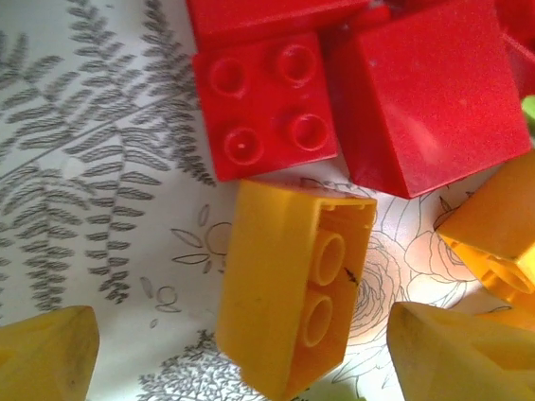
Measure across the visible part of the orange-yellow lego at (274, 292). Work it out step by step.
Actual size ≈ 3.7 cm
Opposite edges: (223, 283), (354, 307)
Size in the image = √((354 − 223)² + (307 − 283)²) = 133 px
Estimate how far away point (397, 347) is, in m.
0.089
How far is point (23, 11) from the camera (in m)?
0.101
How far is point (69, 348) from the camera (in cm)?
8.0
